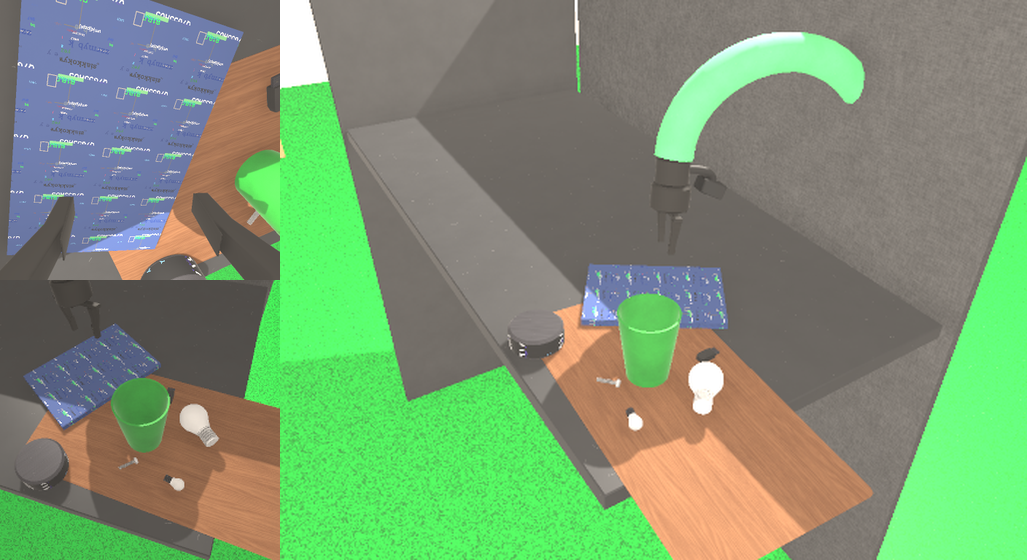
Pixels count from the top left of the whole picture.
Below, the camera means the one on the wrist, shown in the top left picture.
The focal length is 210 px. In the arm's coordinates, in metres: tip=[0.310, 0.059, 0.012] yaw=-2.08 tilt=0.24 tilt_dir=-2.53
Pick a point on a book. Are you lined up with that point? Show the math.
Book: pixel (110, 115)
Where the gripper would land: (102, 137)
Gap right in the picture ≈ 0.007 m
Gap up in the picture ≈ 0.019 m
Picture right, in the arm's axes = (cos(yaw), sin(yaw)) = (cos(-2.08), sin(-2.08)) = (-0.487, -0.873)
Picture up, in the arm's axes = (-sin(yaw), cos(yaw)) = (0.873, -0.487)
Move = gap right × picture right + gap up × picture up = 0.007 × (-0.487, -0.873) + 0.019 × (0.873, -0.487) = (0.013, -0.015) m
New position = tip + move = (0.310, 0.059) + (0.013, -0.015) = (0.323, 0.044) m
Distance to move = √(0.013² + (-0.015)²) = 0.01985 m
Lined up (within 0.02 m)? 0.01985 < 0.02, so yes
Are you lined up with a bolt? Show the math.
Bolt: pixel (253, 217)
Where the gripper would land: (102, 137)
Gap right in the picture ≈ 0.195 m
Gap up in the picture ≈ -0.141 m
Picture right, in the arm's axes = (cos(yaw), sin(yaw)) = (cos(-2.08), sin(-2.08)) = (-0.487, -0.873)
Picture up, in the arm's axes = (-sin(yaw), cos(yaw)) = (0.873, -0.487)
Move = gap right × picture right + gap up × picture up = 0.195 × (-0.487, -0.873) + (-0.141) × (0.873, -0.487) = (-0.218, -0.102) m
New position = tip + move = (0.310, 0.059) + (-0.218, -0.102) = (0.092, -0.043) m
Distance to move = √((-0.218)² + (-0.102)²) = 0.241 m
Lined up (within 0.02 m)? 0.241 ≥ 0.02, so no
